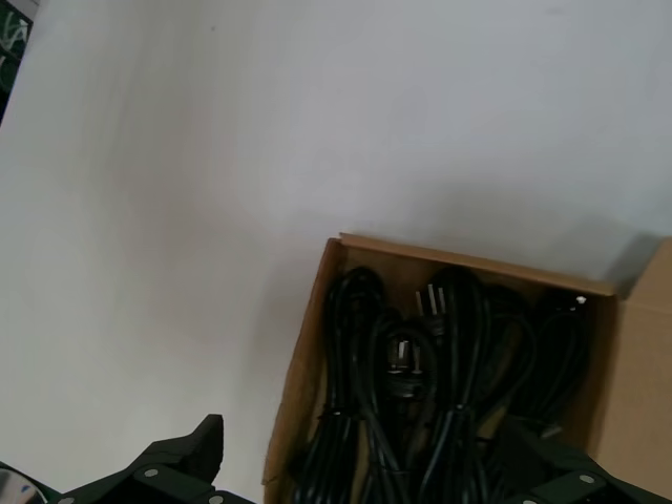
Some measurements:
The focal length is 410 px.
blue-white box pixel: can't see any blue-white box
plain-lidded cardboard box in view: yes
